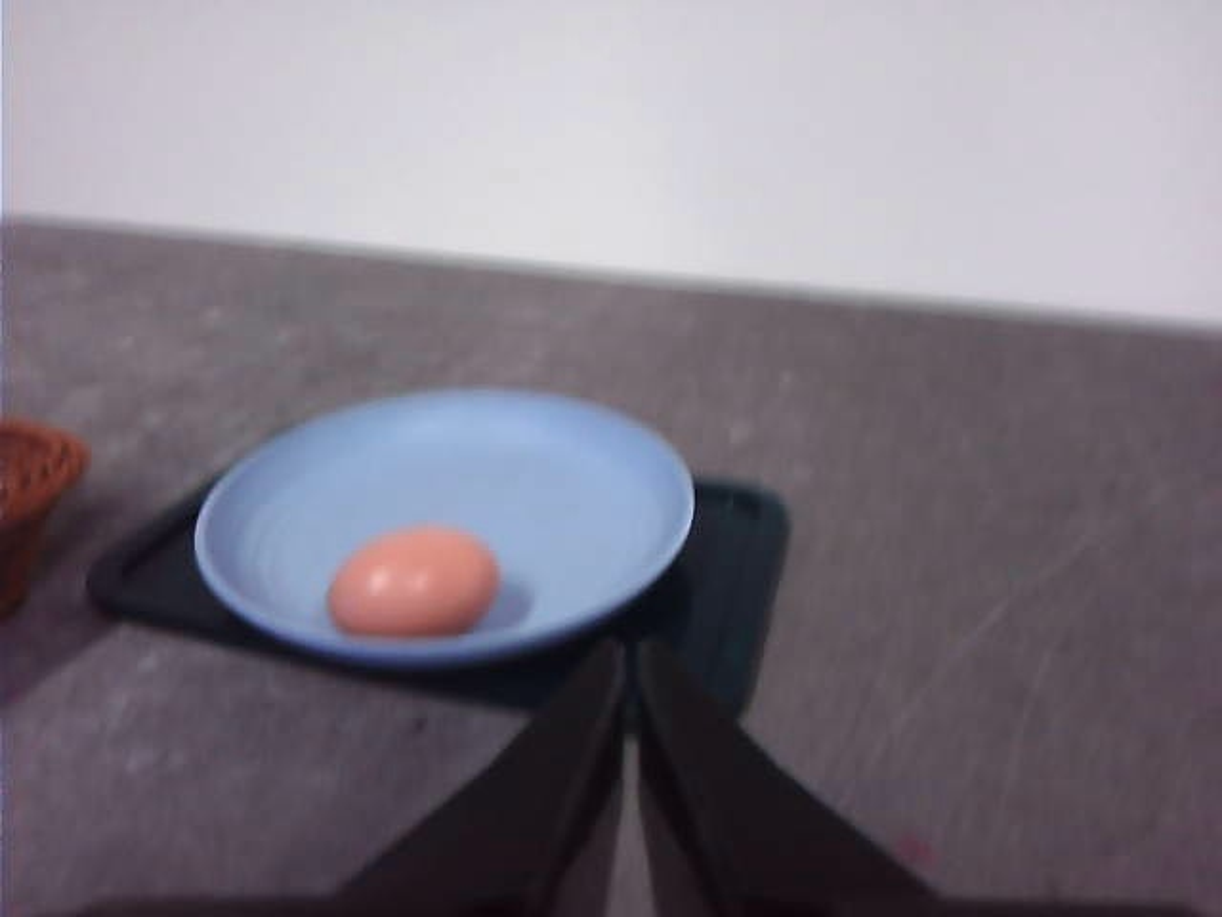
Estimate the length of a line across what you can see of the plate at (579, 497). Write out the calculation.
Real size ≈ 18.9 cm
Opposite edges: (197, 556), (694, 500)
Apparent size = √((694 - 197)² + (556 - 500)²) = 500 px
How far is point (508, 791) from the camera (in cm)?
8.1
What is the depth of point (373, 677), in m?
0.310
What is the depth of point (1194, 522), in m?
0.408
